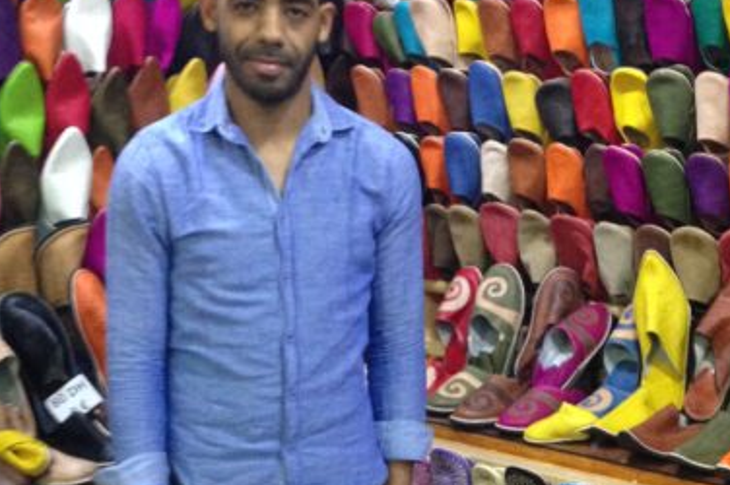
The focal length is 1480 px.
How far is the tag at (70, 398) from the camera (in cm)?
260.0
